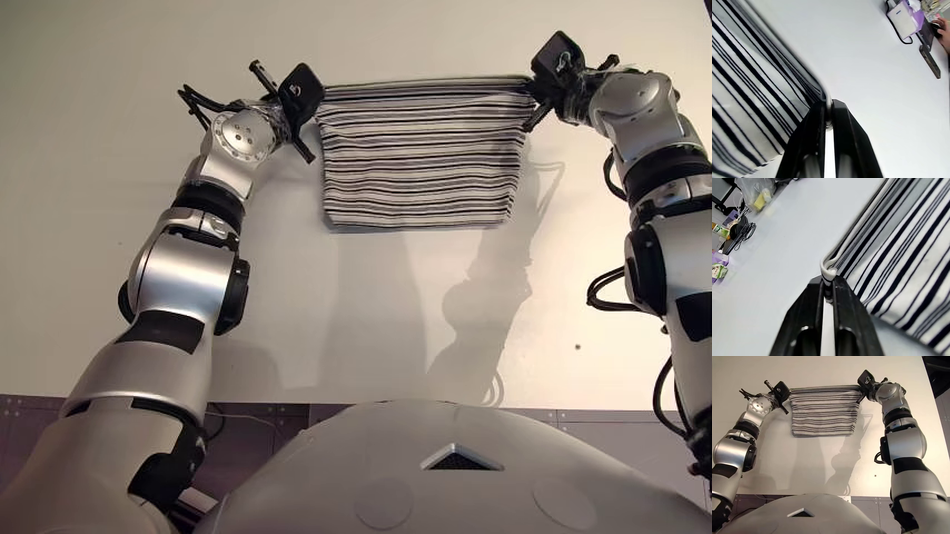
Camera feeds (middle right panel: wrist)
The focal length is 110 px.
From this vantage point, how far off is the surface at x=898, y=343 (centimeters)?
8.4

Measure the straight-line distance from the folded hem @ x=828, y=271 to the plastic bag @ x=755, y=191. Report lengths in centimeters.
70.7

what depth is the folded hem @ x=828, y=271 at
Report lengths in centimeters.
8.3

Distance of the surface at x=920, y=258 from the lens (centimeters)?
9.6

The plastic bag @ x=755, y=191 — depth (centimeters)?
53.8

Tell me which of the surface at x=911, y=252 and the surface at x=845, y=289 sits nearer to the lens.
surface at x=845, y=289

